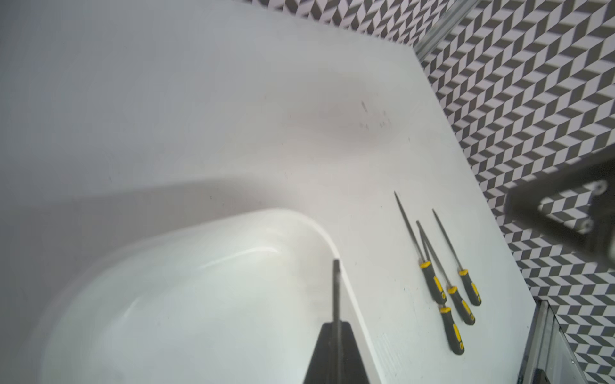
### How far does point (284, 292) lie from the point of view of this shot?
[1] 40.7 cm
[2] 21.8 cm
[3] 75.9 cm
[2] 21.8 cm

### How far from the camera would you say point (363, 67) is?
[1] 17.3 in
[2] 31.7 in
[1] 17.3 in

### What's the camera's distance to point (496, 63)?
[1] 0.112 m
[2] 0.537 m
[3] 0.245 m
[2] 0.537 m

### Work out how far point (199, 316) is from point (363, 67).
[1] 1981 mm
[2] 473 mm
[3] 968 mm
[2] 473 mm

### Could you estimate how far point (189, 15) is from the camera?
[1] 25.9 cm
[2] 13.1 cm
[1] 25.9 cm

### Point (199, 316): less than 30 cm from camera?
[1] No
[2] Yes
[2] Yes

